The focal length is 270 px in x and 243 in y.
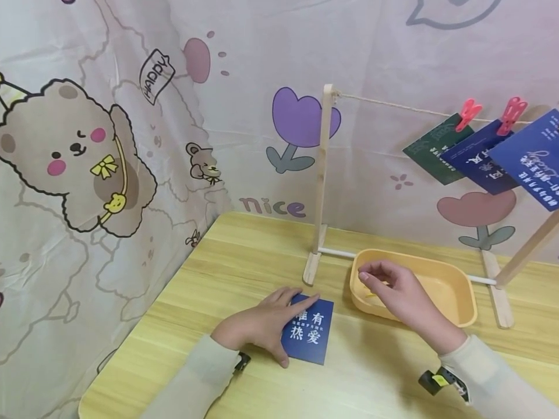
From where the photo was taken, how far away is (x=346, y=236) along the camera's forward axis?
29.70 inches

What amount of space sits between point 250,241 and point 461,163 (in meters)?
0.527

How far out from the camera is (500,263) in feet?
2.123

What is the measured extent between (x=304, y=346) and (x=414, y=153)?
45.1cm

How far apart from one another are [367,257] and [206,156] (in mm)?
477

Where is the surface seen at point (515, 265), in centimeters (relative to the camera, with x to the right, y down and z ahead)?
(48.7, 12.8, 54.0)

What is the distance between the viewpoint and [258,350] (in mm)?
541

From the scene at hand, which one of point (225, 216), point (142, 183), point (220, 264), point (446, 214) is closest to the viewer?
point (142, 183)

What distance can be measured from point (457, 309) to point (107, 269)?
711 millimetres

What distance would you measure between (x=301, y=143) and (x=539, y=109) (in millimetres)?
407

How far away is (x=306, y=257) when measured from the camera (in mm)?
699

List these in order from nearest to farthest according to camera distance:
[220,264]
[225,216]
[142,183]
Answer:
[142,183]
[220,264]
[225,216]

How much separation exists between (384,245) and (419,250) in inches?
3.65

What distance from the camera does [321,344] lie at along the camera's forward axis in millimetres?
538

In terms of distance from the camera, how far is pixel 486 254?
2.183 ft

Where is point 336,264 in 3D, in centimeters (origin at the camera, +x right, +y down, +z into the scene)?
(14.7, 15.7, 68.6)

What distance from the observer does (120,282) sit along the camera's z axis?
530mm

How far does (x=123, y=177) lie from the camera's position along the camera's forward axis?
19.40 inches

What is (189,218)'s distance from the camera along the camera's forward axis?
714 mm

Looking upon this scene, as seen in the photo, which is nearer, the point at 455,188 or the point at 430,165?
the point at 430,165

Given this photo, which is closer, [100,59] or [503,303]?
[100,59]

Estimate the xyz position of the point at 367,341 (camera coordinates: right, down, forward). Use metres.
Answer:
(0.177, 0.295, 0.539)

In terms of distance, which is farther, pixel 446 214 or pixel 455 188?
pixel 446 214
